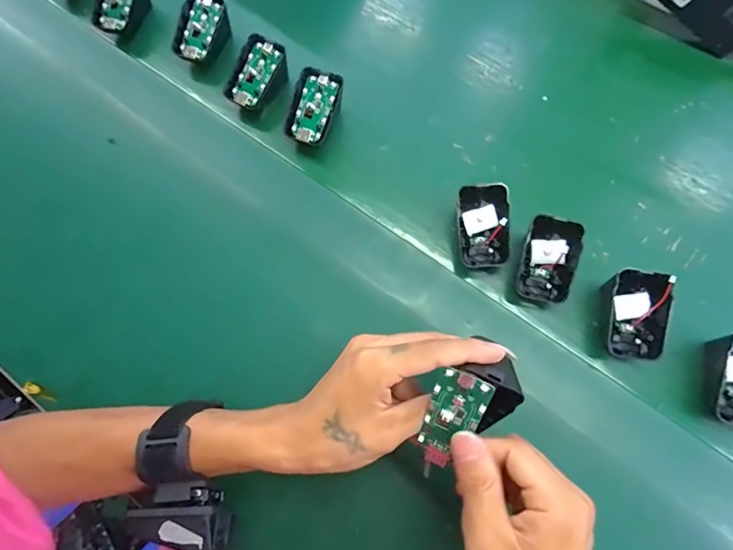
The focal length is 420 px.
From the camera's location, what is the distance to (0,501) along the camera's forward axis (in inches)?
9.78

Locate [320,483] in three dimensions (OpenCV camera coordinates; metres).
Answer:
(-0.035, 0.160, 0.320)

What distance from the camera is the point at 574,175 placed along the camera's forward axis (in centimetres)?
39.7

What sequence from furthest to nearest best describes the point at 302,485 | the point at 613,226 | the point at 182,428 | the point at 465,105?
the point at 465,105, the point at 613,226, the point at 302,485, the point at 182,428

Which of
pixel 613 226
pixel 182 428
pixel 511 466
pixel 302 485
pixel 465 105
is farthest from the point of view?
pixel 465 105

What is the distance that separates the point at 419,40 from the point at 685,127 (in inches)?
11.32

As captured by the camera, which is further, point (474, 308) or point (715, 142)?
point (715, 142)

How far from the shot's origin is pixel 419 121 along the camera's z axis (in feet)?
1.38

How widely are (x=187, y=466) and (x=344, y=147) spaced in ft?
1.01

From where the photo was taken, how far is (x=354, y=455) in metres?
0.25

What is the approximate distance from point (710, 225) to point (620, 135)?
0.383 feet

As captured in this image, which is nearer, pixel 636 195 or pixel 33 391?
pixel 33 391

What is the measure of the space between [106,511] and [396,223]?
1.851 ft

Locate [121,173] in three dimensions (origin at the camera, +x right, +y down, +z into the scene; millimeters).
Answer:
(-251, -105, 428)

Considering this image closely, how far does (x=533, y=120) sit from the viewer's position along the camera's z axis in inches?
16.52

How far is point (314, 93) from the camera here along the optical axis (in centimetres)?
39.9

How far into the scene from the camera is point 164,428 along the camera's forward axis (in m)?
0.27

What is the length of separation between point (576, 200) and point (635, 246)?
0.07 m

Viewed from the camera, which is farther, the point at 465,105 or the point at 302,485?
the point at 465,105

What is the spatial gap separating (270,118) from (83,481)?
1.153ft

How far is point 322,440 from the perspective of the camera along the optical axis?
25.1 cm

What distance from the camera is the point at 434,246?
38.1cm

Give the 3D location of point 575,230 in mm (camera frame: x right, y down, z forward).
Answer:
(171, -36, 340)
